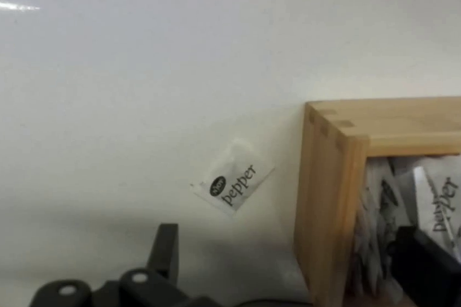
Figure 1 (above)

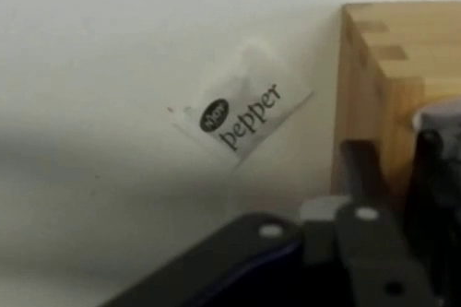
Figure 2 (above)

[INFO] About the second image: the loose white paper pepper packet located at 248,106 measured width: 3.8 centimetres.
